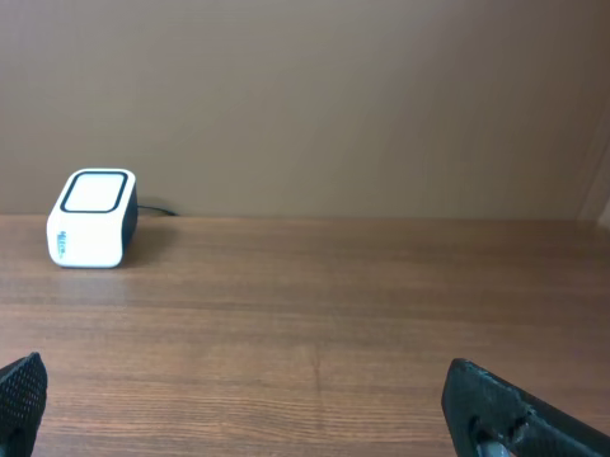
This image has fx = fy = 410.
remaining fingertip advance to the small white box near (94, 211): 38 cm.
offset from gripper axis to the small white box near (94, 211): 18 cm to the left and 12 cm down.
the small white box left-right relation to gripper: Left.
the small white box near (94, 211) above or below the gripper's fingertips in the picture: Above.
